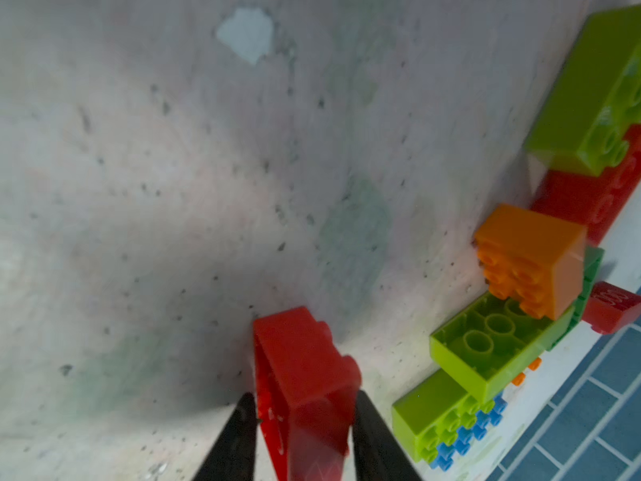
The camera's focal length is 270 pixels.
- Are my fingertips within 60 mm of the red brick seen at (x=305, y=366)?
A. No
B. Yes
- B.
